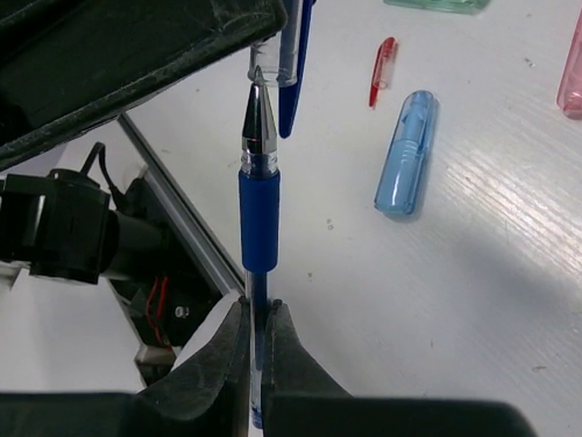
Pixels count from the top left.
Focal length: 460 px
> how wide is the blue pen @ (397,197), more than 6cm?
nope
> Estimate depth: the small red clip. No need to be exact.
approximately 33cm
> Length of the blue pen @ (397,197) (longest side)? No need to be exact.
approximately 9cm
